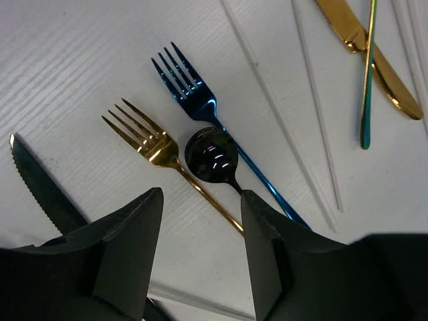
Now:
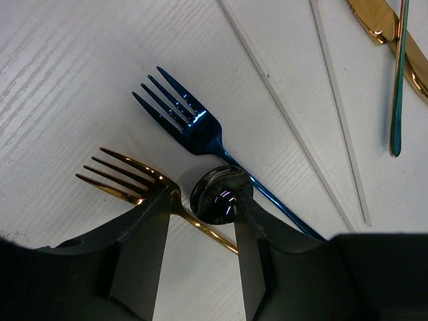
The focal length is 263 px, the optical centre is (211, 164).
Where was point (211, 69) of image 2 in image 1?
[212, 54]
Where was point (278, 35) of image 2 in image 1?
[267, 35]
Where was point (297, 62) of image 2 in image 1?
[282, 58]
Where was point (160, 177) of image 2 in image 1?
[163, 133]
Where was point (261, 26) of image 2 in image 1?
[254, 26]
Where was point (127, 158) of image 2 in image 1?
[140, 112]
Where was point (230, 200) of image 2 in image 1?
[217, 157]
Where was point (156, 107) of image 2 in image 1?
[167, 73]
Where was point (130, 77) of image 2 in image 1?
[151, 51]
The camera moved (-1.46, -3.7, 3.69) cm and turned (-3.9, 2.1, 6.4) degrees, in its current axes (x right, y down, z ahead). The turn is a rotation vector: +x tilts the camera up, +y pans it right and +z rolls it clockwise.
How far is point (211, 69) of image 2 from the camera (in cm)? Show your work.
Match in image 1: (212, 54)
Lens distortion: small
Corrected for the turn = (212, 54) rotated by (3.9, -2.1, -6.4) degrees = (189, 33)
Shift in y = 33 − 69 = -36 px
Pixels from centre = 33 − 164 = -131 px
Depth = (focal length × move down − pixels from centre × move ahead) ÷ shift = (263 × (-3.7) − (-131) × 3.69) ÷ (-36) = (-973.1 − (-483.39)) ÷ (-36) = -489.71 ÷ (-36) = 13.6 cm
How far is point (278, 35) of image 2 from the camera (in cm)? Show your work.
Match in image 1: (267, 35)
Lens distortion: small
Corrected for the turn = (267, 35) rotated by (3.9, -2.1, -6.4) degrees = (243, 8)
Shift in x = 243 − 278 = -35 px
Pixels from centre = 243 − 211 = 32 px
Depth = (focal length × move right − pixels from centre × move ahead) ÷ shift = (263 × (-1.46) − 32 × 3.69) ÷ (-35) = (-383.98 − 118.08) ÷ (-35) = -502.06 ÷ (-35) = 14.3 cm
